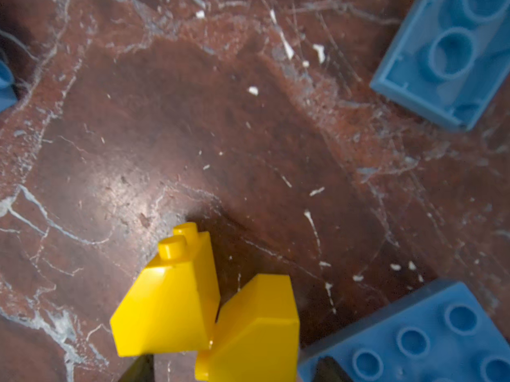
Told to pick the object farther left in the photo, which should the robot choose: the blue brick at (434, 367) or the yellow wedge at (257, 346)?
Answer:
the yellow wedge
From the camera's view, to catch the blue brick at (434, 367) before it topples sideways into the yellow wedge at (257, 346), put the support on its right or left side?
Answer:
left
